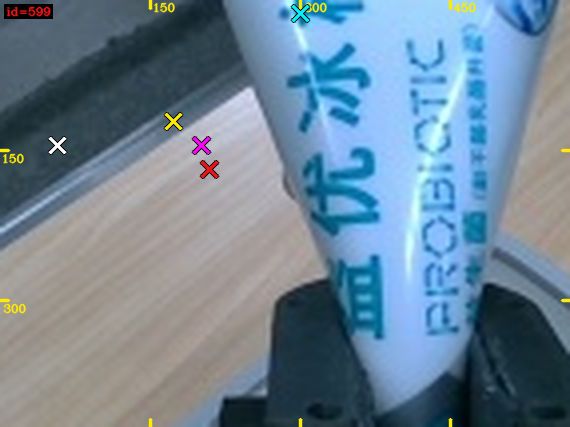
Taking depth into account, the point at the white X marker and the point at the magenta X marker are 95.2 centimetres apart.
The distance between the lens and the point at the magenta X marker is 47.4 centimetres.
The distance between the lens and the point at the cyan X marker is 8.7 centimetres.
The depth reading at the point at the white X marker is 137.2 centimetres.
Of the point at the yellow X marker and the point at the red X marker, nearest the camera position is the point at the red X marker.
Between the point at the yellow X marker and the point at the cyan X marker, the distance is 130.1 centimetres.
